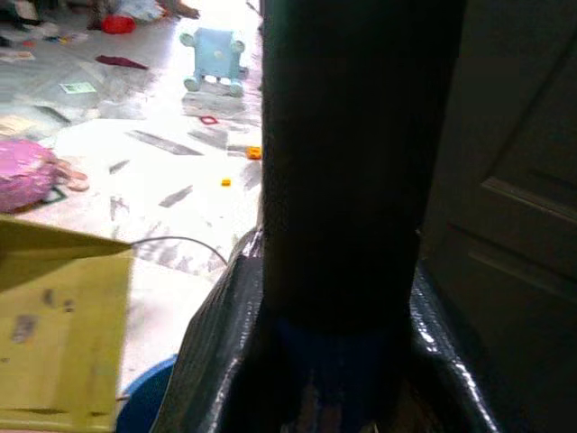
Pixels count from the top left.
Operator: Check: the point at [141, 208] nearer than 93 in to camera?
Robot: yes
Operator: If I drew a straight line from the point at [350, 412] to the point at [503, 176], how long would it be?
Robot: 19.4 in
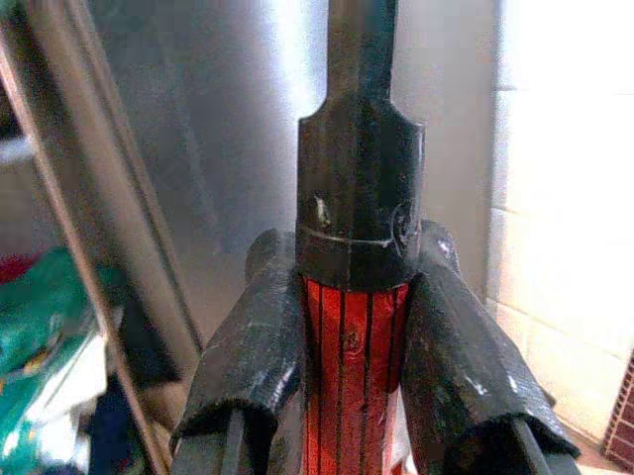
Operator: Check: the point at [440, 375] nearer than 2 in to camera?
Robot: no
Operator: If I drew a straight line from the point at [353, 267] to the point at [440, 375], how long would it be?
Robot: 0.8 in
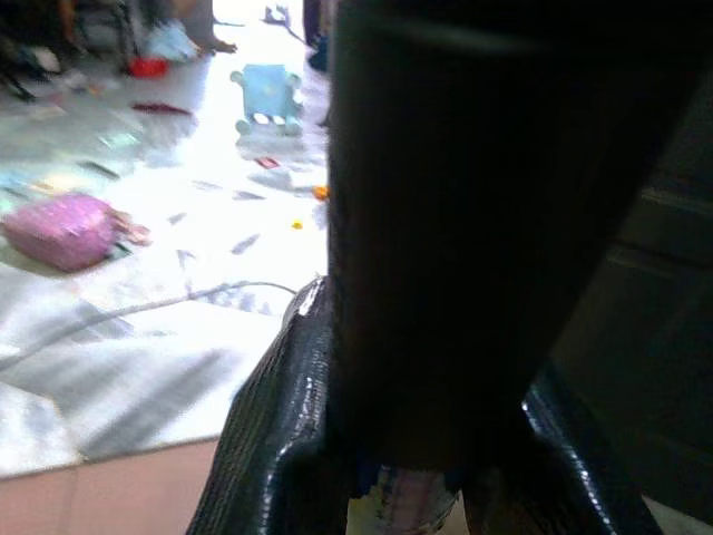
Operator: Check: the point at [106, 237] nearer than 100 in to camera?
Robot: yes
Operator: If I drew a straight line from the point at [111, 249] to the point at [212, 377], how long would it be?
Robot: 23.8 in
